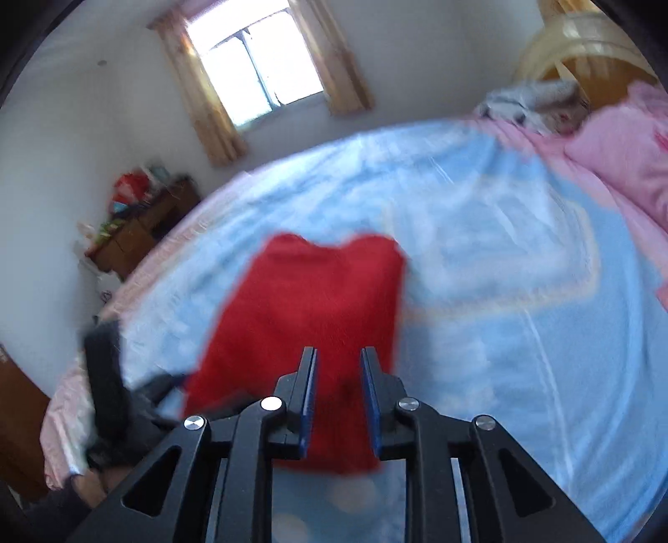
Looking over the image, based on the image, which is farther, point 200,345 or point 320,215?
point 320,215

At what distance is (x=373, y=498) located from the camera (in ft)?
0.44

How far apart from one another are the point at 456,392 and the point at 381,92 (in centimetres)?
207.4

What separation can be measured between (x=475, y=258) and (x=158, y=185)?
2849mm

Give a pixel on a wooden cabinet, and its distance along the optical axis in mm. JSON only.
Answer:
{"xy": [142, 226], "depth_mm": 1630}

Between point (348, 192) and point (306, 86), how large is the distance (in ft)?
5.71

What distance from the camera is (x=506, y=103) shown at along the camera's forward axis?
68.2 centimetres

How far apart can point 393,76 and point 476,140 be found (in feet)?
4.55

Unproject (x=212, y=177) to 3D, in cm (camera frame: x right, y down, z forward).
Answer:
(-114.1, -102.4, 204.6)

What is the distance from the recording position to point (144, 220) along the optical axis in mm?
1659

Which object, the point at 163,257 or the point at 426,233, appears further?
the point at 163,257

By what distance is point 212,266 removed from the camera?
1.743 feet

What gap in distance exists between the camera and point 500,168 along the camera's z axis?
0.43 metres

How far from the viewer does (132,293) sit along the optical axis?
0.66 meters

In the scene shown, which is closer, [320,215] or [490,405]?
[490,405]

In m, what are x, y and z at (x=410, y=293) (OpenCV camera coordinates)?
(0.083, 0.006, 0.276)

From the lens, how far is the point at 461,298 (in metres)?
0.24

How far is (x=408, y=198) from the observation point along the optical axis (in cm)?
44.6
